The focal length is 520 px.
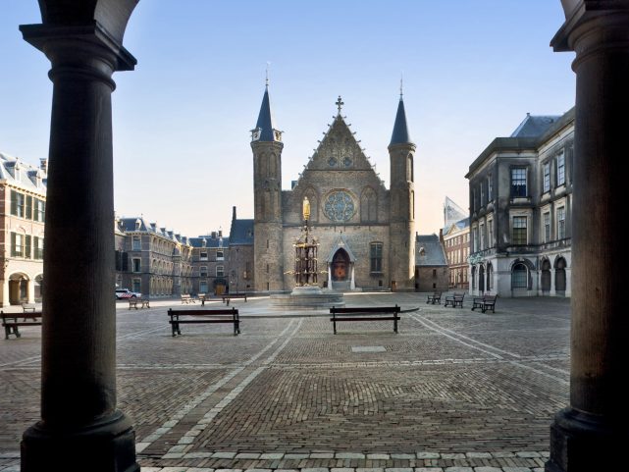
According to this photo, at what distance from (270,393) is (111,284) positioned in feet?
12.1

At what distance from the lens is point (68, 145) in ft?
13.0

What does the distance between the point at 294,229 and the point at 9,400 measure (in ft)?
171

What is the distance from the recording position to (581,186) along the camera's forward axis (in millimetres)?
3777

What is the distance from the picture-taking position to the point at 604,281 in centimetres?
357

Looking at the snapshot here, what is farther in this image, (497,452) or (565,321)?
(565,321)

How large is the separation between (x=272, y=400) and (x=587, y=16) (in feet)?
17.8

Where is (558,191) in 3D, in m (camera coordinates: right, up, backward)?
(18.24, 3.29, -38.31)

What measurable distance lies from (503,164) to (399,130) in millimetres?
18563

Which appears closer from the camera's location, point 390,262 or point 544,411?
point 544,411

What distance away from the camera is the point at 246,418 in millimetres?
5900

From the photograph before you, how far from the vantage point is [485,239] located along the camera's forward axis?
47.5m

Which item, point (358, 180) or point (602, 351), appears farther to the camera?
point (358, 180)

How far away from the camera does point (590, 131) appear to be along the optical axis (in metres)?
3.72

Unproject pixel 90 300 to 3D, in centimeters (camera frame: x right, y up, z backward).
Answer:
(-166, -48, -392)

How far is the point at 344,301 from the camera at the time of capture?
34.2 m

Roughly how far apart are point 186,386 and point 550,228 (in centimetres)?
3855

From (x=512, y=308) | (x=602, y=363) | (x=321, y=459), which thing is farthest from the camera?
(x=512, y=308)

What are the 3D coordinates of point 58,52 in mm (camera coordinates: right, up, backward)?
(-1921, 1379, -3976)

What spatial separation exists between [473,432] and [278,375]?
399cm

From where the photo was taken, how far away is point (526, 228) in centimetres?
4296

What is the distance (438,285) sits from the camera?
216 ft

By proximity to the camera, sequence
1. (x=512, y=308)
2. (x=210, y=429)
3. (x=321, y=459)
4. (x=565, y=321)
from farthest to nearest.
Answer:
(x=512, y=308) > (x=565, y=321) > (x=210, y=429) > (x=321, y=459)
